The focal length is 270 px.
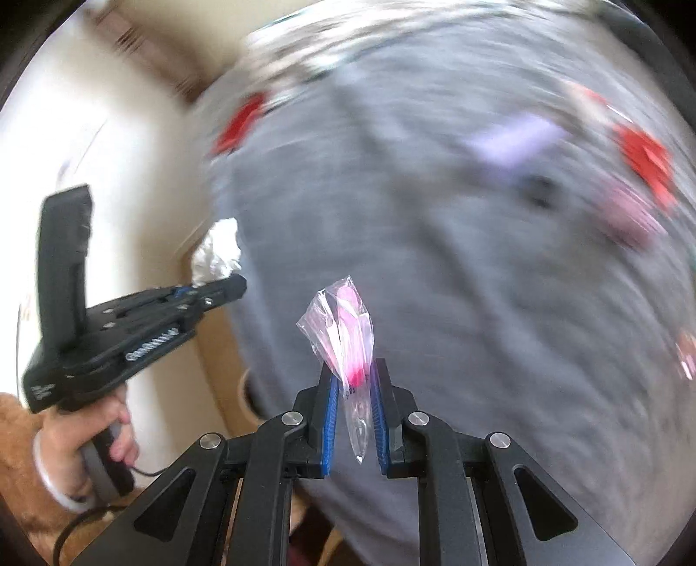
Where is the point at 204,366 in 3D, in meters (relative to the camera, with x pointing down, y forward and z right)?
(0.300, 1.012, -0.641)

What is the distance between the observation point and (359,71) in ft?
0.983

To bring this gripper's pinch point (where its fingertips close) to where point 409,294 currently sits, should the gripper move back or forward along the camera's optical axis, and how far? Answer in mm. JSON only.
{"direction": "forward", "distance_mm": 90}

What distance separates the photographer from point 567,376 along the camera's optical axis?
161 millimetres

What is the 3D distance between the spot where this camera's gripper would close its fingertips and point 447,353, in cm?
10.3

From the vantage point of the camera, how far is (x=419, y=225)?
8.95 inches

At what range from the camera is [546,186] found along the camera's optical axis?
0.633 feet

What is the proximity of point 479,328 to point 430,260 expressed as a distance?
2.77 inches

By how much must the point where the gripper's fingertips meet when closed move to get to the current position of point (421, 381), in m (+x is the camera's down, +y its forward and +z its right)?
(0.031, 0.073, 0.055)

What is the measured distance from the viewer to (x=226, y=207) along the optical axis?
320mm

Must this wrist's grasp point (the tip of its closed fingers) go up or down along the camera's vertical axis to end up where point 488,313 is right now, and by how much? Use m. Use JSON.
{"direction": "up", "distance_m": 0.024}

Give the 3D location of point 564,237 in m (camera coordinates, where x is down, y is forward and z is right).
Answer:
(-0.055, 0.181, 0.194)

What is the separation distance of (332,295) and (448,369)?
122 millimetres

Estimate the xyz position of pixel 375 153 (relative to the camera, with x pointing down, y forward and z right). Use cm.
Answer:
(-15.6, 25.8, 2.6)

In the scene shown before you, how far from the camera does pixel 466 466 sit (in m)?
0.060

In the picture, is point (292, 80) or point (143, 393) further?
point (143, 393)

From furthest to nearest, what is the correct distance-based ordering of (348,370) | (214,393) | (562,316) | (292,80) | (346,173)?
1. (214,393)
2. (292,80)
3. (346,173)
4. (562,316)
5. (348,370)

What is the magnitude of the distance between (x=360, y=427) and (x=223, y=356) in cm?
103.2

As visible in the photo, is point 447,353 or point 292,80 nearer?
point 447,353

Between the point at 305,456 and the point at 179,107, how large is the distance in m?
1.093

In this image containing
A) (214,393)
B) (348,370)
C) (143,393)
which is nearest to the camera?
(348,370)

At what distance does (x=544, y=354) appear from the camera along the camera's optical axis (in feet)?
0.565

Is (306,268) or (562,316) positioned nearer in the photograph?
(562,316)

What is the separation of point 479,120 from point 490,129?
19 mm

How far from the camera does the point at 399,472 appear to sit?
0.063 meters

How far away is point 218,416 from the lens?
90.9 centimetres

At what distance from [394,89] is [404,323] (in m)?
0.301
